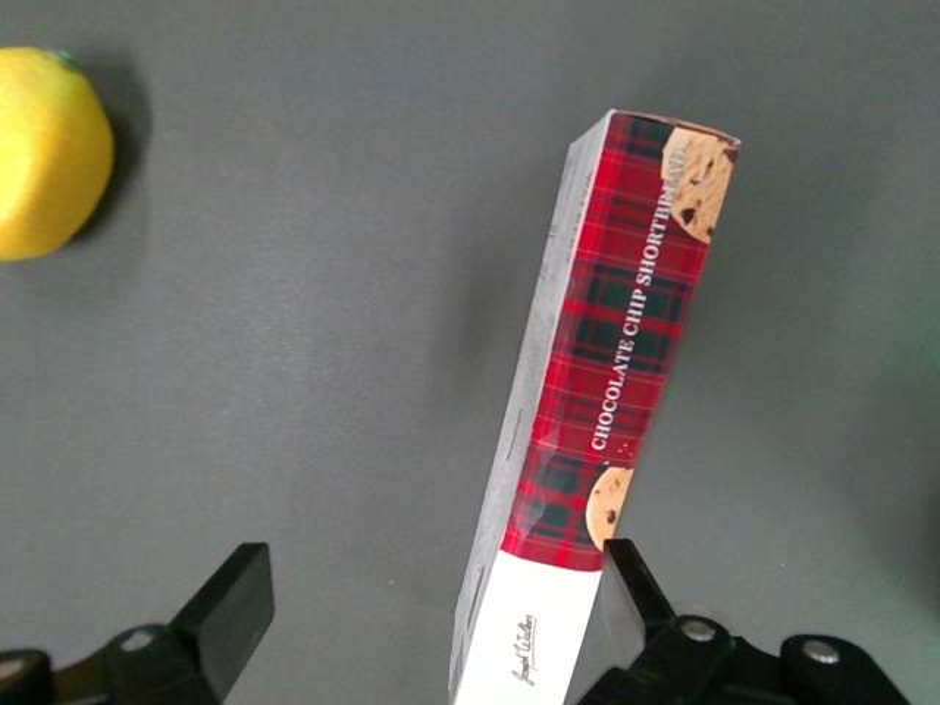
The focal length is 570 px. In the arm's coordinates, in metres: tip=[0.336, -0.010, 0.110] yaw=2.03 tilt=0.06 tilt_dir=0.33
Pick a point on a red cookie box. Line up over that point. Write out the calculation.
Red cookie box: at (610, 381)
Spot straight below the gripper: (448, 423)
Gap right in the picture ≈ 0.052 m
Gap up in the picture ≈ 0.045 m
Picture right, in the arm's axes = (cos(yaw), sin(yaw)) = (cos(2.03), sin(2.03)) = (-0.443, 0.896)
Picture up, in the arm's axes = (-sin(yaw), cos(yaw)) = (-0.896, -0.443)
Move = gap right × picture right + gap up × picture up = 0.052 × (-0.443, 0.896) + 0.045 × (-0.896, -0.443) = (-0.063, 0.027) m
New position = tip + move = (0.336, -0.010) + (-0.063, 0.027) = (0.273, 0.017) m
Distance to move = √((-0.063)² + 0.027²) = 0.069 m
Lined up before the move (within 0.02 m)? 0.069 ≥ 0.02, so no
